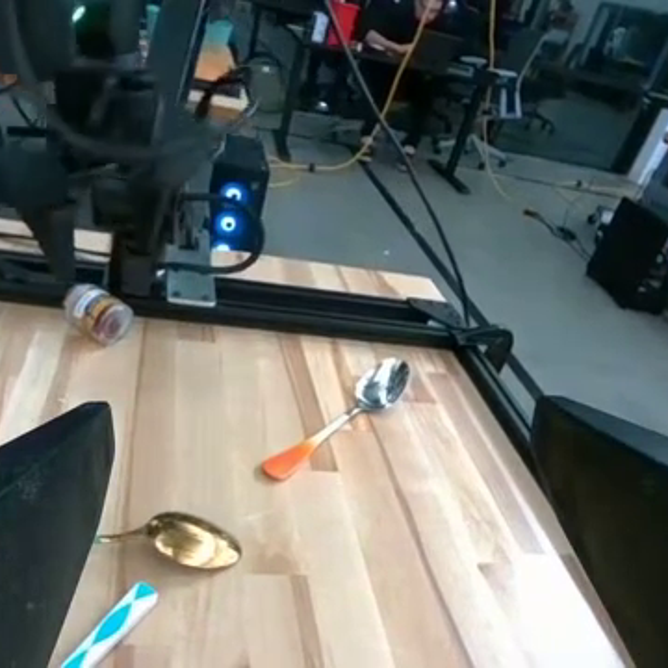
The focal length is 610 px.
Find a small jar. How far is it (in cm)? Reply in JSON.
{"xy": [101, 316], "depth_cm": 55.2}
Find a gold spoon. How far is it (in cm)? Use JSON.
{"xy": [192, 540], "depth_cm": 39.3}
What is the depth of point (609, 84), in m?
5.055
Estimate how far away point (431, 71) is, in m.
4.029
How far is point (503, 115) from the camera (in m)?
4.984
